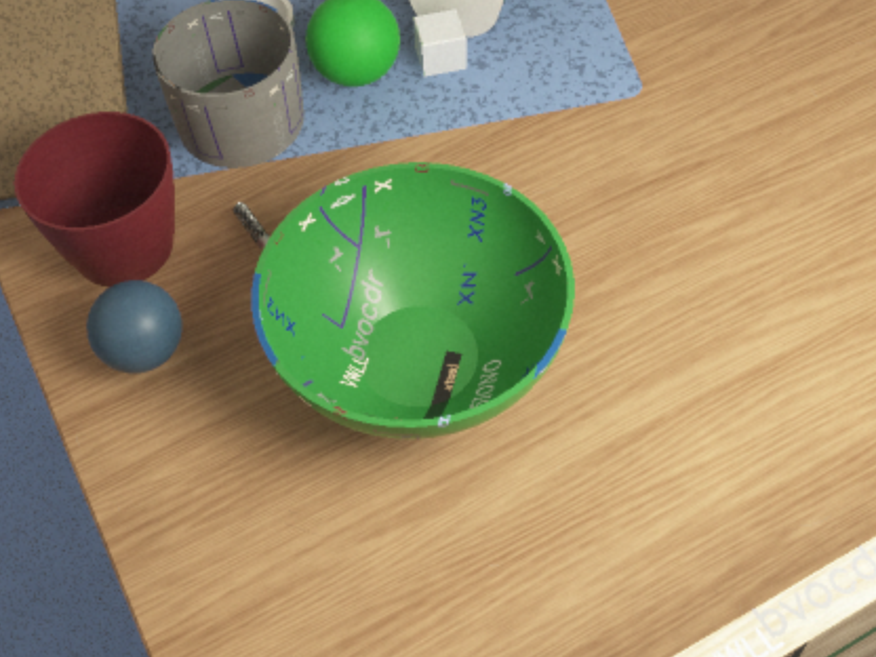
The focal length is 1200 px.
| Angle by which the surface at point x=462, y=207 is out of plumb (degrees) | 25 |
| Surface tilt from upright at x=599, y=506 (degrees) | 90 |
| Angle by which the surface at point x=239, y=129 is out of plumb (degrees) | 2 |
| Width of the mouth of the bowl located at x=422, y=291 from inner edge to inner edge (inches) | 7 |
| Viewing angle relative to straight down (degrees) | 33 |
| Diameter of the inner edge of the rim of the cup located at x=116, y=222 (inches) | 4 |
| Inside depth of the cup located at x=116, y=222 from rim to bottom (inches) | 3 |
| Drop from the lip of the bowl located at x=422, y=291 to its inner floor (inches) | 3 |
